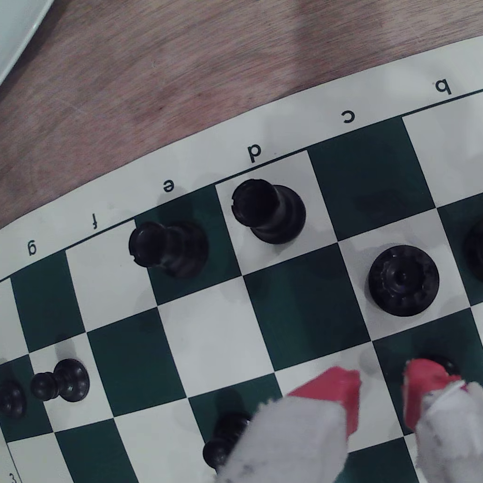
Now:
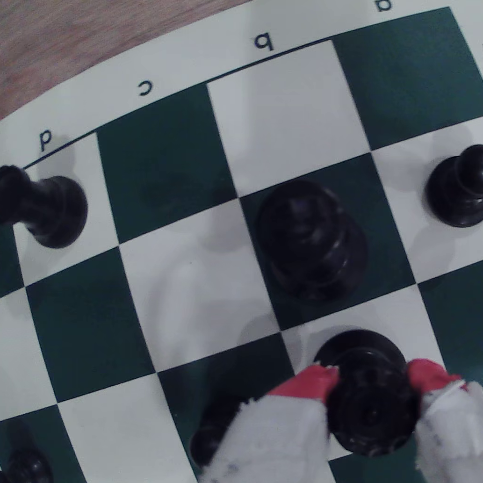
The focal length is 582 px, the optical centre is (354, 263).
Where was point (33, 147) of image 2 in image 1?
[242, 158]
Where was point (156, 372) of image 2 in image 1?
[371, 341]
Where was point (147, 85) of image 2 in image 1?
[350, 114]
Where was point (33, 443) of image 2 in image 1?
[243, 408]
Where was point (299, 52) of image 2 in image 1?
[471, 97]
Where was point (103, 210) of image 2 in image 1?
[320, 214]
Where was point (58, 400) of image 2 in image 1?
[275, 369]
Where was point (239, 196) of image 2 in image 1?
[436, 206]
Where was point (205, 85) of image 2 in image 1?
[400, 118]
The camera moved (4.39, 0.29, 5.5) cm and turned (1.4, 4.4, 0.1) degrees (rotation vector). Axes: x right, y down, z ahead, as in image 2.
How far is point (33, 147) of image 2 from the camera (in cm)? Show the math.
Same point in image 1: (242, 158)
Lens distortion: too large to triangulate
Estimated depth ≈ 15.4 cm
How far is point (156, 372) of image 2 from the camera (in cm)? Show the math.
Same point in image 1: (371, 341)
Lens distortion: too large to triangulate
Estimated depth ≈ 14.8 cm
